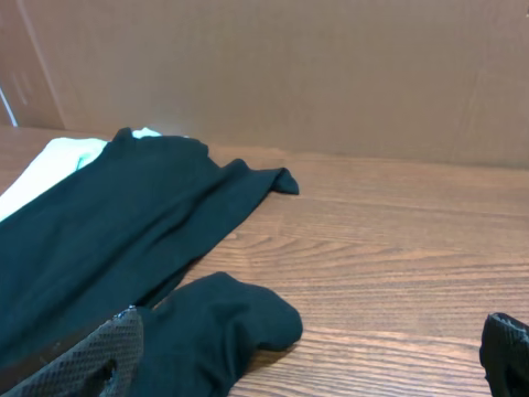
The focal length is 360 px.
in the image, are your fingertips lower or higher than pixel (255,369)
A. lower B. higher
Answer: B
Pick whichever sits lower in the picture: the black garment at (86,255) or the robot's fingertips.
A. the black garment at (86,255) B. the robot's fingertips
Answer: B
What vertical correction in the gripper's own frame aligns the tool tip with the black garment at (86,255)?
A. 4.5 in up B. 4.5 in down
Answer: B
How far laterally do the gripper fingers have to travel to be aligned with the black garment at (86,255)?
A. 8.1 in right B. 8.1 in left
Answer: B
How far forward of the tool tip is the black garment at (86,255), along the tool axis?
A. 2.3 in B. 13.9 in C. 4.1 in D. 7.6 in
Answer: D
